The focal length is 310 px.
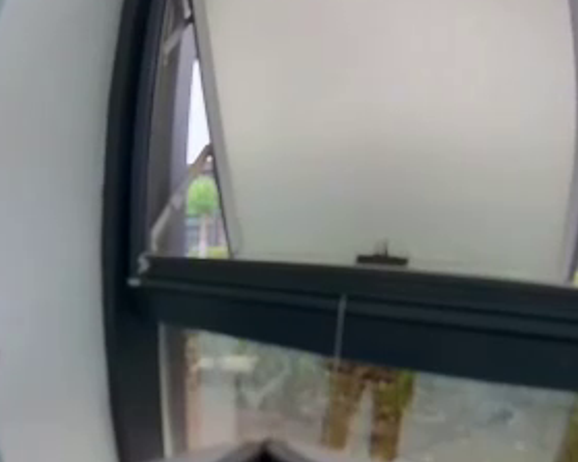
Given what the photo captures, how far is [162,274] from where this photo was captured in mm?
525

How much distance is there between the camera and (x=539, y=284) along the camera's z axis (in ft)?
1.02

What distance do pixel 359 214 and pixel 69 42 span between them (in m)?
0.68

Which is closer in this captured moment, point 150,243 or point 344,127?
point 150,243

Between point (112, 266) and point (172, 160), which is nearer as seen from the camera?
point (112, 266)

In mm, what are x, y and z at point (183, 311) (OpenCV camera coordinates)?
(-184, 138, 509)

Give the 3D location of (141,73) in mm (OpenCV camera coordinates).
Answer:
(-286, -327, 577)

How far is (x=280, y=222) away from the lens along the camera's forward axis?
2.599 feet

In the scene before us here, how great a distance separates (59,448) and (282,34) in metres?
0.97

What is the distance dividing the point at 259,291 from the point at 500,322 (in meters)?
0.32

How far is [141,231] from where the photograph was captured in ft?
1.82

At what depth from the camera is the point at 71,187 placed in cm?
49.7

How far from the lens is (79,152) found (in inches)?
20.23

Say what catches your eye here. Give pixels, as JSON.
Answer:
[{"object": "cord", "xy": [342, 305]}]

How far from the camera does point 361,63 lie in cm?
62.3

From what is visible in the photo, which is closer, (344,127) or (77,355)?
(77,355)

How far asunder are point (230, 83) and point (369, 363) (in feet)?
2.26

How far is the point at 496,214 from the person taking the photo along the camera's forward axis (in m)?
0.59
